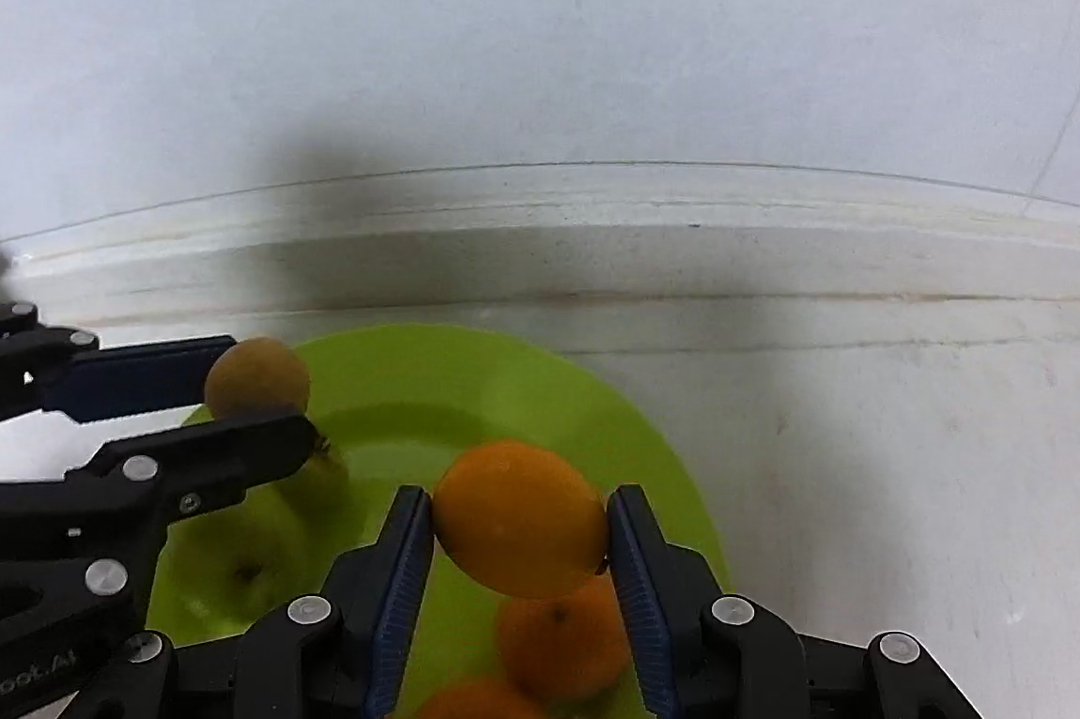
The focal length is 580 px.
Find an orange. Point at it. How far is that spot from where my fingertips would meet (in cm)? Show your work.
Where the fingertips would meet: pixel (523, 506), depth ≈ 12.9 cm
Orange: pixel (518, 519), depth ≈ 11.1 cm
Ahead = object depth − fingertip depth = 11.1 − 12.9 = -1.8 cm
Right of the fingertips ≈ -0.1 cm
Down from the fingertips ≈ -0.3 cm
Total distance = √(ahead² + right² + down²) = √((-1.8)² + (-0.1)² + (-0.3)²) = 1.8 cm
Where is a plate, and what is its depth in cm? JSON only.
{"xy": [404, 396], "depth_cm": 21.8}
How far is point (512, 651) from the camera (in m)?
0.143
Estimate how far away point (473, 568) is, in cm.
11.6
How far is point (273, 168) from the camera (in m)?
0.222
